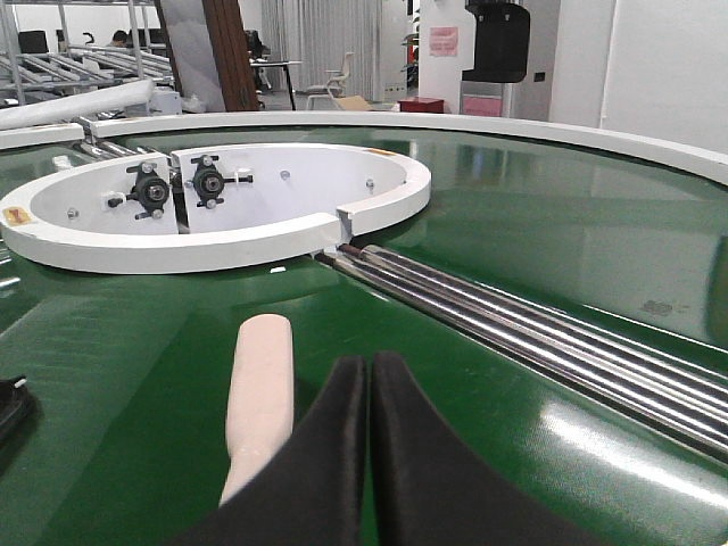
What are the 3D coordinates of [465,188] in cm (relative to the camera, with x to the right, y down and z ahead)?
(17.7, -11.6, 97.6)

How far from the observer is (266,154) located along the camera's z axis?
115.4cm

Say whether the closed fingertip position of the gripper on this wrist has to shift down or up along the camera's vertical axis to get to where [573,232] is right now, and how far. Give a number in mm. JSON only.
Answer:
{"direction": "up", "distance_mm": 60}

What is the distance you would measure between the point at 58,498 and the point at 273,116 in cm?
151.1

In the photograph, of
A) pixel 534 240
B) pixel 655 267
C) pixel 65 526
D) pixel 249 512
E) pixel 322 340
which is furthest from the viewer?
pixel 534 240

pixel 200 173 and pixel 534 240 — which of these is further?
pixel 200 173

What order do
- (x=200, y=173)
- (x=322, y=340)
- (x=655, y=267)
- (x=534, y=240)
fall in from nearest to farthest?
(x=322, y=340) → (x=655, y=267) → (x=534, y=240) → (x=200, y=173)

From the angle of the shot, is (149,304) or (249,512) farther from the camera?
(149,304)

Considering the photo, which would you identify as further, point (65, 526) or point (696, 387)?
point (696, 387)

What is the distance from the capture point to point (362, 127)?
1.635m

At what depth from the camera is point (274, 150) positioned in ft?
3.789

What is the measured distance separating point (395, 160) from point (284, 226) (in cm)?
40.0

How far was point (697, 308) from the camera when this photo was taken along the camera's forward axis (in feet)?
1.770

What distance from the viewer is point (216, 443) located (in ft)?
1.224

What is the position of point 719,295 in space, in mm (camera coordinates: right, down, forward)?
(353, 40, 564)

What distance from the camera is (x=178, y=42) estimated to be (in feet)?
7.241

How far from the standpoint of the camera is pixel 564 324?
20.13 inches

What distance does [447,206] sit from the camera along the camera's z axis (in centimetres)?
87.7

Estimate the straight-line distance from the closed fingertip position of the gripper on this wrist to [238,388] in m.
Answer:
0.233

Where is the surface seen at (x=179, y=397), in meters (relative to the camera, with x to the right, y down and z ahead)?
(-0.138, 0.106, 0.421)

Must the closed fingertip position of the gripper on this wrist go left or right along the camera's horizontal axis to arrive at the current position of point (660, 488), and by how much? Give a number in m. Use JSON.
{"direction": "right", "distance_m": 0.171}

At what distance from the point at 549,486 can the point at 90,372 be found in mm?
353

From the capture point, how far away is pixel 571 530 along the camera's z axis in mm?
61

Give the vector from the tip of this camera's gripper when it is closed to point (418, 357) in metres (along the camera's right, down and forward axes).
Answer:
(0.045, 0.055, 0.346)

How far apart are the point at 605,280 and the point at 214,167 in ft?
2.574

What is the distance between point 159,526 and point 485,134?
133.4 centimetres

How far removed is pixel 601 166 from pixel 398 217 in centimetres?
55.2
